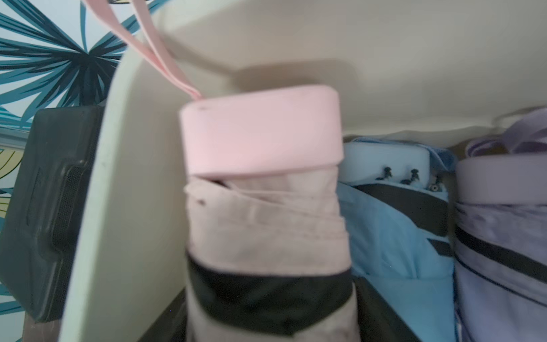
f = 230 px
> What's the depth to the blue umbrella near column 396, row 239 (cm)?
Approx. 11.3 cm.
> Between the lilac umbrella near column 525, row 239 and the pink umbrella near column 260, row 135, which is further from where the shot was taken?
The lilac umbrella.
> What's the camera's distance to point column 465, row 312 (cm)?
Approx. 11.5 cm.
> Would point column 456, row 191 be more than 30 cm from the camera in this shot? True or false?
False.
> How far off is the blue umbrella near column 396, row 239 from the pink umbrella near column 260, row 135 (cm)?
Approx. 8.9 cm.
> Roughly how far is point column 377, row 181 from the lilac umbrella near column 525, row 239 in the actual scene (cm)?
Approx. 6.5 cm.
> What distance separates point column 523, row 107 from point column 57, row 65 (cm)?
Approx. 51.5 cm.
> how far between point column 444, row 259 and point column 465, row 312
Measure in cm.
Approx. 2.7 cm.
